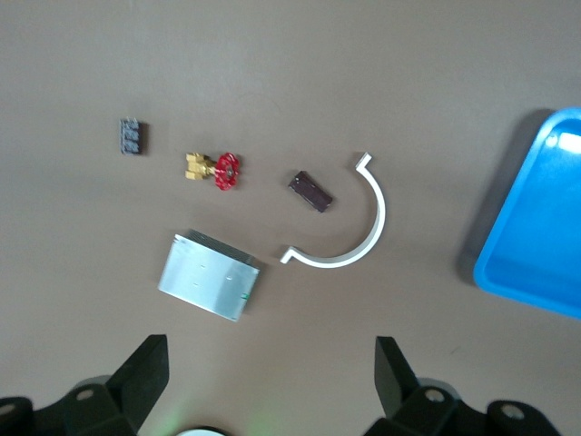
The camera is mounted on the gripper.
Prompt: If you average the pixel positions of the white curved plastic clip at (x=320, y=262) and the red handwheel at (x=227, y=172), is the result to the left or right of the white curved plastic clip at (x=320, y=262)?
Response: left

Prompt: Moving the center of a region of interest from the white curved plastic clip at (x=320, y=262) over to the red handwheel at (x=227, y=172), is the horizontal move to the right or left?
Response: left

